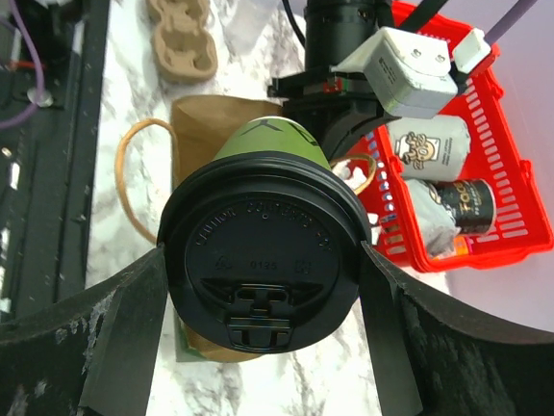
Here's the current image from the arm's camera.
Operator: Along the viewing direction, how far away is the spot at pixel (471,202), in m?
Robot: Approximately 0.626 m.
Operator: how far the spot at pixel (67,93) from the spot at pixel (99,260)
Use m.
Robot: Straight line: 0.269 m.
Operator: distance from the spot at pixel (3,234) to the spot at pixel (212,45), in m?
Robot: Roughly 0.440 m.
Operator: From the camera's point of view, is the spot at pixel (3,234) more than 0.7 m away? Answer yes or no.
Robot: No.
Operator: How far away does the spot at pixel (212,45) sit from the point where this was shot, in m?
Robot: 0.668 m.
